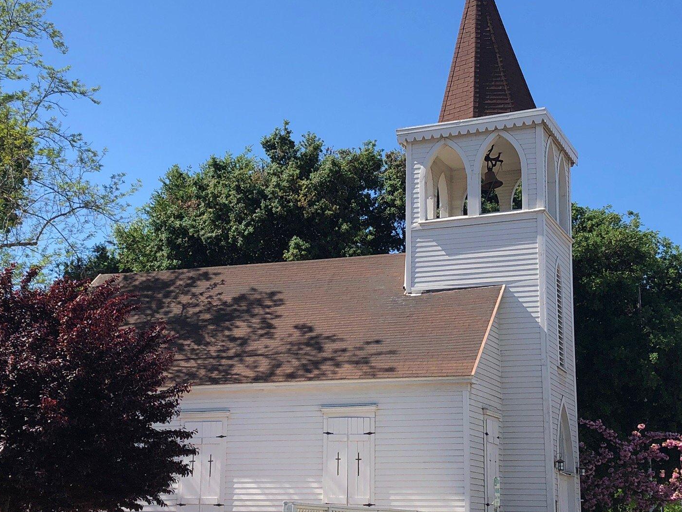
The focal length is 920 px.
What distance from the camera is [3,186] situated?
26.9 meters

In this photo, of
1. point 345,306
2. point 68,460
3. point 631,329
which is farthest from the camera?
point 631,329

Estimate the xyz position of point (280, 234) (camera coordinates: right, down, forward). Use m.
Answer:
(-2.44, -0.87, 36.54)

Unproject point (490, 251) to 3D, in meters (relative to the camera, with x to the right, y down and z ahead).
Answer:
(3.85, -0.12, 23.82)

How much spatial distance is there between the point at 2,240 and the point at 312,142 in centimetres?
1482

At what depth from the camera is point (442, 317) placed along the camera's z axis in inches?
892

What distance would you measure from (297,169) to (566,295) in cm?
1489

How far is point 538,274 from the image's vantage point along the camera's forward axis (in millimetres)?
23154

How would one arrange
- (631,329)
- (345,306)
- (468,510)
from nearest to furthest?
(468,510) → (345,306) → (631,329)

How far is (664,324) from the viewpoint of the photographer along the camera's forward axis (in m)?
30.1

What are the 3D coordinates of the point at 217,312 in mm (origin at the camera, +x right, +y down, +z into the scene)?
(-3457, 1580, 25436)

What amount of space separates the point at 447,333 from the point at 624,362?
1060cm

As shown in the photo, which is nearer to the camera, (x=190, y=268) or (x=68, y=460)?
(x=68, y=460)

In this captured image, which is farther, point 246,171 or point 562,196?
point 246,171

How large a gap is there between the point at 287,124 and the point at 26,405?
87.8ft

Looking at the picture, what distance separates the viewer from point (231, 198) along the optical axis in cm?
3689

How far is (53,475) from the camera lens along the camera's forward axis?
13.8 metres

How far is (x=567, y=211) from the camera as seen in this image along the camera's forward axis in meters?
26.6

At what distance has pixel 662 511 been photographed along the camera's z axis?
51.0 meters

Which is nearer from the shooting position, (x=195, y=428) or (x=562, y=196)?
(x=195, y=428)

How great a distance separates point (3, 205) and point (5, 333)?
47.4 feet

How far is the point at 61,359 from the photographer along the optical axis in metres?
14.3

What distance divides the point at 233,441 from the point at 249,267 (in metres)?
7.10
